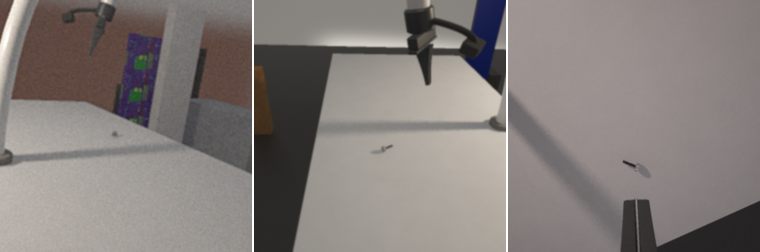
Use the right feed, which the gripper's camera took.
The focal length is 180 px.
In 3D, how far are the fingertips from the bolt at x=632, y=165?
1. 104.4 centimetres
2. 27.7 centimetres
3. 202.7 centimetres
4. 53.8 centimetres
2.
